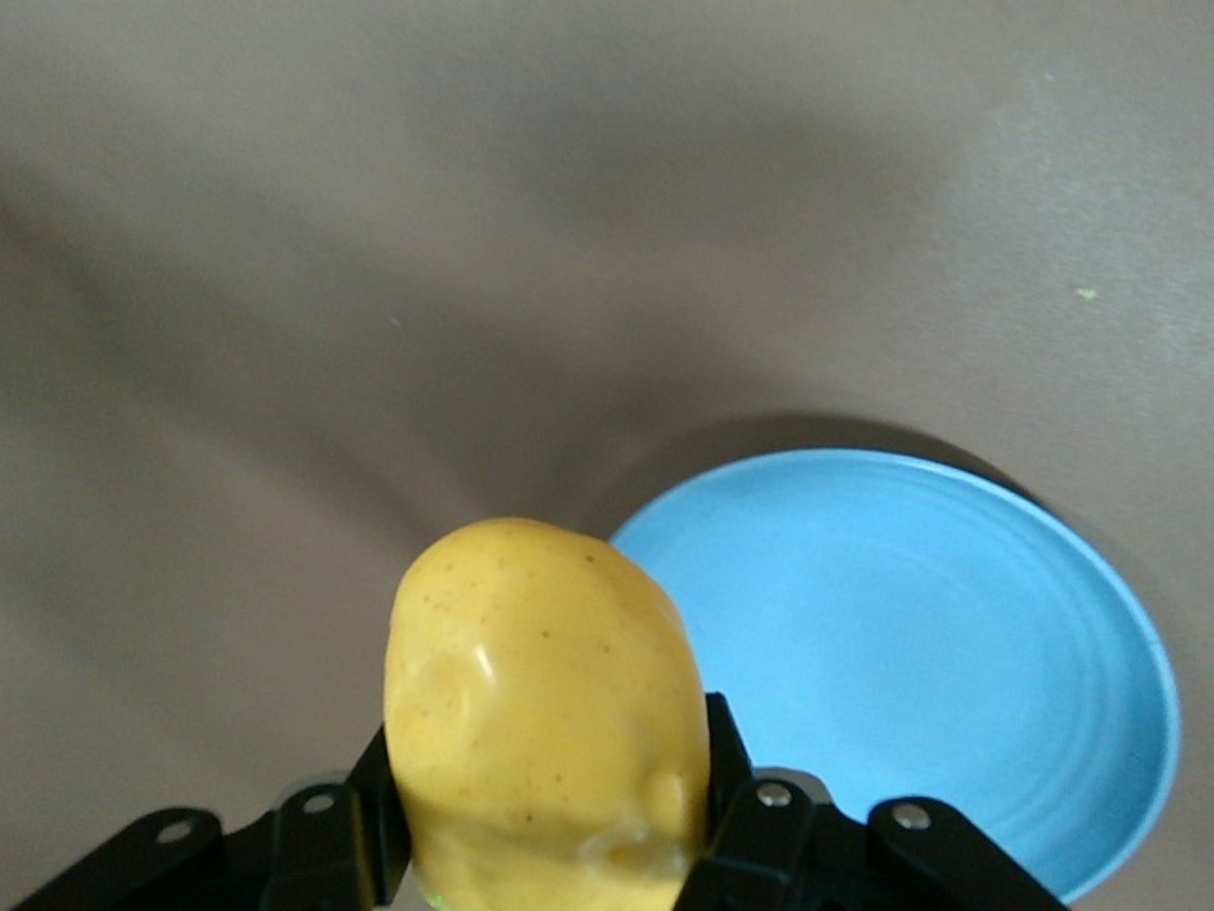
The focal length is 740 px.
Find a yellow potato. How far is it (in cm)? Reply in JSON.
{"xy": [545, 725], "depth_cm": 11.2}
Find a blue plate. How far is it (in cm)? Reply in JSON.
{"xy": [903, 627], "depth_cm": 25.0}
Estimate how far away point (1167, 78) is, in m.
0.186
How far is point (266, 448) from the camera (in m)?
0.322
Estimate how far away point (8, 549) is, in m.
0.405
